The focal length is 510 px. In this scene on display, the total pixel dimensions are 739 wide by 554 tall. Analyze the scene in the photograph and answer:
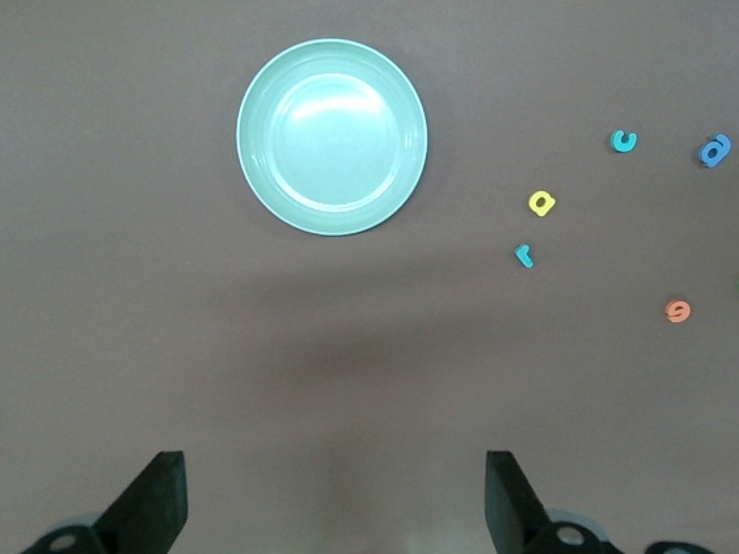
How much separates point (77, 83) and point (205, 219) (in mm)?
191

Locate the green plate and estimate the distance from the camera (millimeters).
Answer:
[332,135], 537 millimeters

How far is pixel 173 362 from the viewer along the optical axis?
602 mm

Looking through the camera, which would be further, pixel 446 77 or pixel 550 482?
pixel 550 482

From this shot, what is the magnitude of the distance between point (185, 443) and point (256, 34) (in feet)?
1.581

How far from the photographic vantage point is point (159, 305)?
0.586 metres

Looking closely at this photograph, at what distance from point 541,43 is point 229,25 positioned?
12.77 inches

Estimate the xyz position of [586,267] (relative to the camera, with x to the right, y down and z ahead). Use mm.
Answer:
(248, -11, 580)

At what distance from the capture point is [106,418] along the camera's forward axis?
0.619m

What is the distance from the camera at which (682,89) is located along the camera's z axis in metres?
0.535

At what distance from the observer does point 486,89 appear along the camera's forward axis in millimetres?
534

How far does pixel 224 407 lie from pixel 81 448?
0.624 ft

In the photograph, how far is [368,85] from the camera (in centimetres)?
52.4

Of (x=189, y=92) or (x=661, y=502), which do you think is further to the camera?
(x=661, y=502)

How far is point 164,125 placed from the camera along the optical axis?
0.540 metres

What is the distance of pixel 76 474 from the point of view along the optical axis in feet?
2.088

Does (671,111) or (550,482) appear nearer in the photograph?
(671,111)

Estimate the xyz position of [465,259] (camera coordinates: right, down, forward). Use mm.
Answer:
(109, -19, 577)
